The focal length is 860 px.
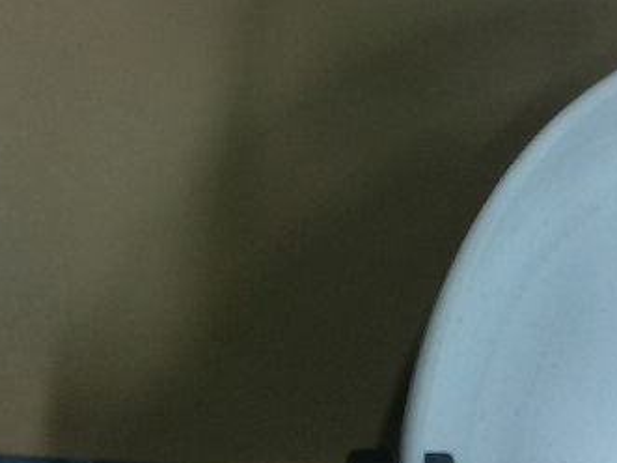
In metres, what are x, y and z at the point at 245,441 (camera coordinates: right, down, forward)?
(-0.013, 0.042, 0.175)

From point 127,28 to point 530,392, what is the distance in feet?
0.393

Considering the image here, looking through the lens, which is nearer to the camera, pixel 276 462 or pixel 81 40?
pixel 81 40

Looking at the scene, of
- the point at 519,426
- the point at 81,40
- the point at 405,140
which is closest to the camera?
the point at 81,40

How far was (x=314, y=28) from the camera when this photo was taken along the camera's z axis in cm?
16.6

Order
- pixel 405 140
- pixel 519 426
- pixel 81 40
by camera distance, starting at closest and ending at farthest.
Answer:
pixel 81 40, pixel 405 140, pixel 519 426

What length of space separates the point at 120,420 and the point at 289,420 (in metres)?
0.034

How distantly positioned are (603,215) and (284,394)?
3.42 inches

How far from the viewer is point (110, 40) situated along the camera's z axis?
0.506 feet

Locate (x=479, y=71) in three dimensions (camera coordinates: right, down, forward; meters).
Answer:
(0.036, -0.033, 0.179)

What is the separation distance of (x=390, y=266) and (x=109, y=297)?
0.057 m

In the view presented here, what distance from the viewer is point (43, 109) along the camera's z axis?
153 millimetres

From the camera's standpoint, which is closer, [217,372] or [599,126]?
[217,372]

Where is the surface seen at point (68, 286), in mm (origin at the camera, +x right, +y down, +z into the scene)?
(-44, 10, 159)

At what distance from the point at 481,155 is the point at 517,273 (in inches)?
1.18

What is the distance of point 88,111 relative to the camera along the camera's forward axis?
0.155 meters

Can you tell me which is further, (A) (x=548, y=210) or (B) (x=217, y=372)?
(A) (x=548, y=210)

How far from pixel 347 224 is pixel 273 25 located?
4.2cm

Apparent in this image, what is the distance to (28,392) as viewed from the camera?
16.0 centimetres

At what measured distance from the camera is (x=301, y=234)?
0.564ft

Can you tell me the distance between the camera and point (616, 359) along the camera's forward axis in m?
0.207

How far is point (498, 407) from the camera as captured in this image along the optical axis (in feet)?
0.642

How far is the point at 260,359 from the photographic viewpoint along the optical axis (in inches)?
6.83
